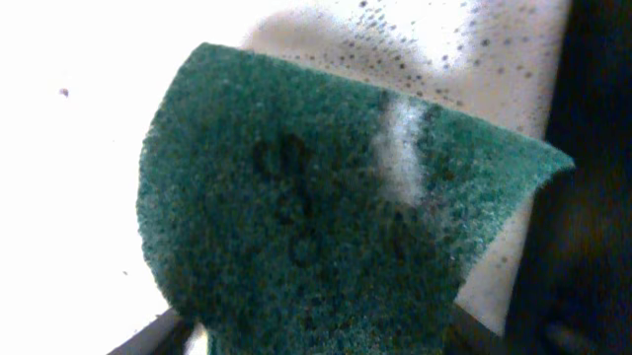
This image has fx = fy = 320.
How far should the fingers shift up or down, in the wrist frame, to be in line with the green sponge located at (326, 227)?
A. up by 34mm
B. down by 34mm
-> A. up by 34mm
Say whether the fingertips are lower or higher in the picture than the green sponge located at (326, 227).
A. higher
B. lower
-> B. lower
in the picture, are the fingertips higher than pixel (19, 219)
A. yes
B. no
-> B. no
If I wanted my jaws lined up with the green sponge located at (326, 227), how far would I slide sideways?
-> Right by 3mm
